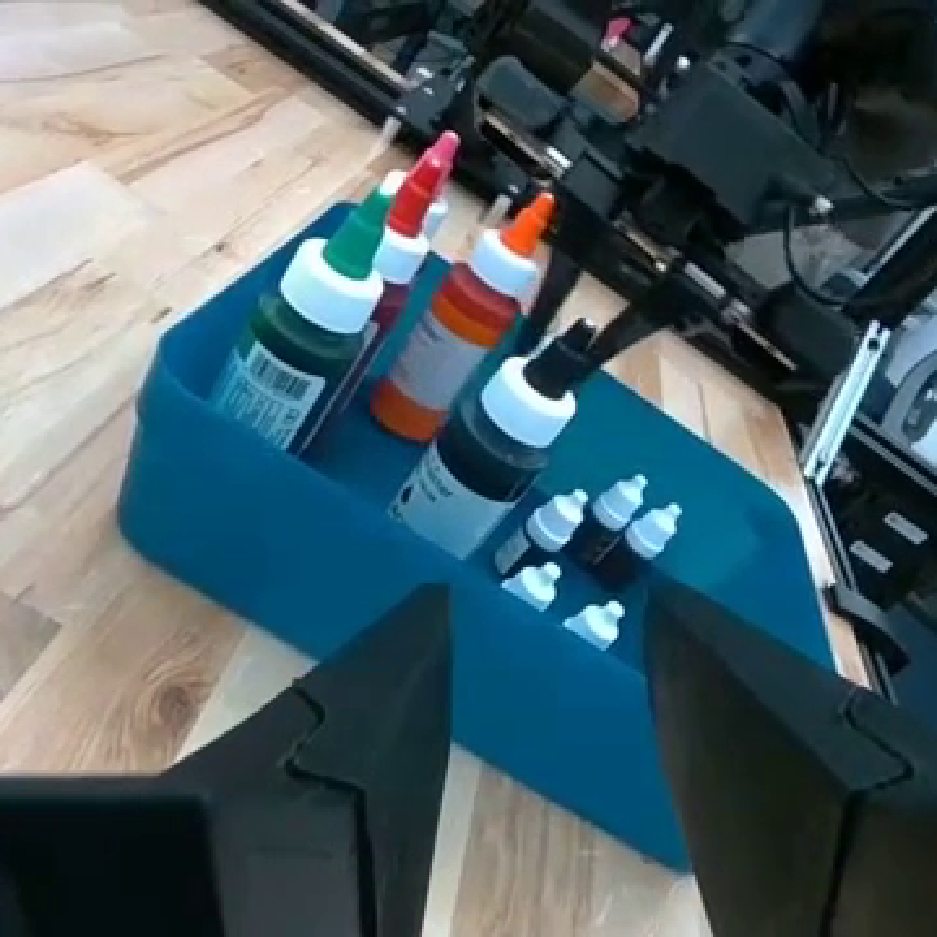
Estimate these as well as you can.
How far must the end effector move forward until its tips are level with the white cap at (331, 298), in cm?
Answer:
Around 15.5 centimeters
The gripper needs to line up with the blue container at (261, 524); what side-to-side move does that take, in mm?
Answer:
75 millimeters left
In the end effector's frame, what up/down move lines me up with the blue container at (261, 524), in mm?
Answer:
42 millimeters down
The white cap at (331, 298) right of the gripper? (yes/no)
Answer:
No
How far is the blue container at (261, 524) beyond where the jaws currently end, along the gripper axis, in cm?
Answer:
Around 13.1 centimeters
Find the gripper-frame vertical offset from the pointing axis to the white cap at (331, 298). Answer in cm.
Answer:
2.0 centimeters up
